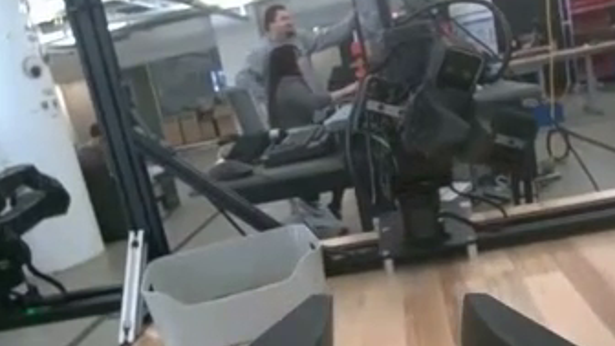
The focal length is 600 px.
<question>i need the depth for pixel (224, 41)
[a] 4.908 metres
[b] 14.033 metres
[c] 23.729 metres
[d] 8.299 metres</question>
<answer>[a] 4.908 metres</answer>
<question>What's the z-distance of pixel (469, 260) from the camera?
[a] 1.022 metres
[b] 1.463 metres
[c] 0.714 metres</question>
<answer>[c] 0.714 metres</answer>
<question>I need to know: is pixel (77, 101) nearer the camera than pixel (387, 251) is?
[a] Yes
[b] No</question>
<answer>[b] No</answer>
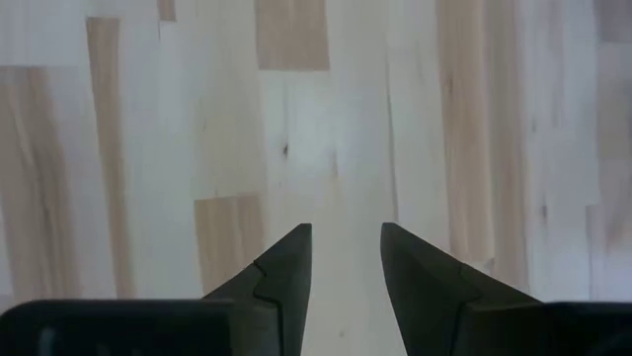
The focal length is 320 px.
<question>i need the depth for pixel (599, 183)
[a] 0.295 metres
[b] 0.175 metres</question>
<answer>[a] 0.295 metres</answer>
<question>What's the z-distance of pixel (564, 164) from the camera?
[a] 2.508 metres
[b] 1.207 metres
[c] 0.280 metres
[d] 0.581 metres</question>
<answer>[c] 0.280 metres</answer>
<question>I need to know: is pixel (368, 100) nearer the camera than pixel (172, 108) is?
[a] Yes
[b] No</question>
<answer>[b] No</answer>
